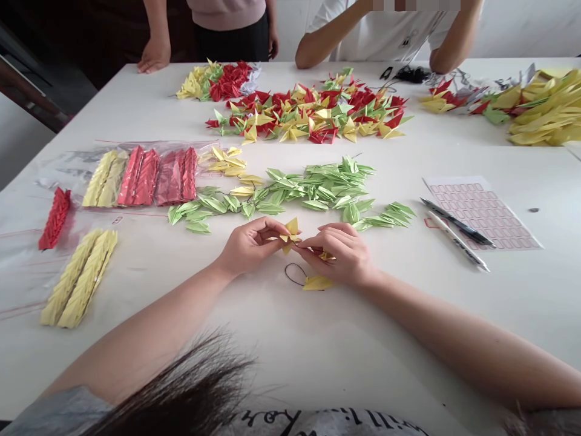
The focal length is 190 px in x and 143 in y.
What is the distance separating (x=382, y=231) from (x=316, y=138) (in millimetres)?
319

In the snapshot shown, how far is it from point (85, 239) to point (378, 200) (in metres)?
0.523

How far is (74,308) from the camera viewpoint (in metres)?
0.225

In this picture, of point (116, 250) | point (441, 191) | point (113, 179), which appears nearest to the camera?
point (116, 250)

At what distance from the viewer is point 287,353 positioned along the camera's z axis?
240mm

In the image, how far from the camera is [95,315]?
23.4cm

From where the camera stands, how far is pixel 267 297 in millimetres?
276

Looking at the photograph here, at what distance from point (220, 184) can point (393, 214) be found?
0.323 meters

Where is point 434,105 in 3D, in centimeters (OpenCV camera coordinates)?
(38.0, -40.1, 58.7)

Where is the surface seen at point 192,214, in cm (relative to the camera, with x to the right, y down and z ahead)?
(-18.0, -1.0, 32.5)

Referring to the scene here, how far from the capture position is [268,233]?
28.9 cm

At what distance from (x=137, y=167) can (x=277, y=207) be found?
0.298 m

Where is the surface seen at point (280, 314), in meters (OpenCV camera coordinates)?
(-0.014, 0.177, 0.266)

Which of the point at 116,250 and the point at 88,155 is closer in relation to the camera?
the point at 116,250

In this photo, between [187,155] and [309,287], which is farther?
[187,155]

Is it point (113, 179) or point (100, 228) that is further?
point (113, 179)

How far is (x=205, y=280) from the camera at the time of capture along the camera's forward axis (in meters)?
0.233

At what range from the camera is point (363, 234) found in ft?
1.203

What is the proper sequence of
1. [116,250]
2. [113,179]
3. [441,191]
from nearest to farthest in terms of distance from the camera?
[116,250]
[113,179]
[441,191]

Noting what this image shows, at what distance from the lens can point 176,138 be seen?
1.412 ft

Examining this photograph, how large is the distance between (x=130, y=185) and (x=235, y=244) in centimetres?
26.9

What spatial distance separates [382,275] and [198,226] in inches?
11.35

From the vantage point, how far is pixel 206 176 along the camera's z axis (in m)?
0.380
